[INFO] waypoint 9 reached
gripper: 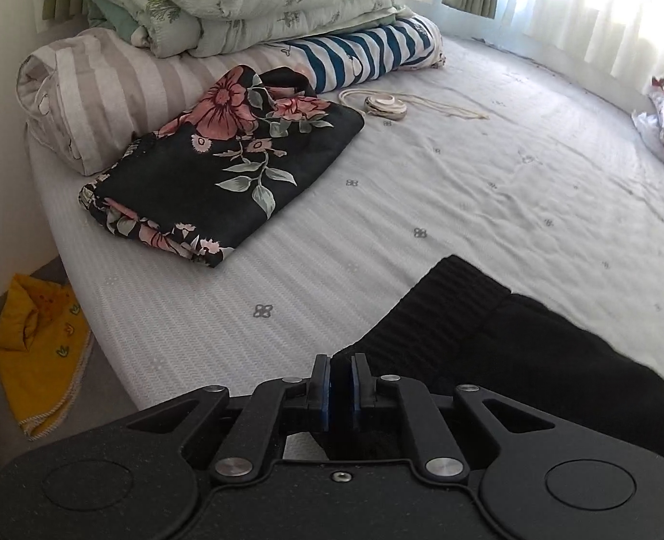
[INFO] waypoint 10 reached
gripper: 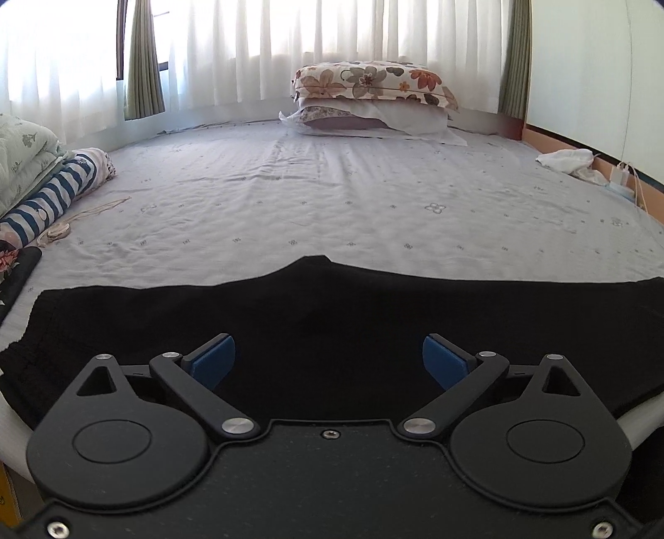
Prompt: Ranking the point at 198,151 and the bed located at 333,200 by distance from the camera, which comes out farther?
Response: the point at 198,151

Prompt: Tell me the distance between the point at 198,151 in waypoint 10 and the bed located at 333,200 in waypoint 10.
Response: about 736 mm

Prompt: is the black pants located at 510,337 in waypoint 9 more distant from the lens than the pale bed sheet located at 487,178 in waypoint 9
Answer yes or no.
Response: no

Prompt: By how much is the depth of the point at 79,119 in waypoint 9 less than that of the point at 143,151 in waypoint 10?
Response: 885 mm

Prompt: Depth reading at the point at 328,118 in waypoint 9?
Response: about 381 mm

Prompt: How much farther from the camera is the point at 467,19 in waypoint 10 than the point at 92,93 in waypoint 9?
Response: 1015 mm

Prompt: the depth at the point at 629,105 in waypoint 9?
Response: about 1036 mm

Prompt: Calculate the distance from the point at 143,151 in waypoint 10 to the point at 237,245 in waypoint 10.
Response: about 1121 mm

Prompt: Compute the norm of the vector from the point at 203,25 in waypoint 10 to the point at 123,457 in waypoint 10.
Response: about 1937 mm

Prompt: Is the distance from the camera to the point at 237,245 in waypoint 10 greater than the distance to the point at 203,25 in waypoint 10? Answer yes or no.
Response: no

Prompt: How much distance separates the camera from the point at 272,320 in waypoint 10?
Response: about 294 mm

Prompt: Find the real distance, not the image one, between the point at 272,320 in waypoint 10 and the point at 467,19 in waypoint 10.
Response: about 1991 mm

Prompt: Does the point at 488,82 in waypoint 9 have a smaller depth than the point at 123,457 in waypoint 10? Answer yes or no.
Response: no

